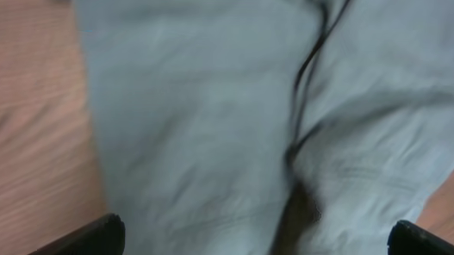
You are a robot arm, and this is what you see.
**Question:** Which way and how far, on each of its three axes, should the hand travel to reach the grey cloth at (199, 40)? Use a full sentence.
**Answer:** Relative to the jaws and in their own frame, the grey cloth is 61 millimetres to the left, 30 millimetres up and 228 millimetres forward.

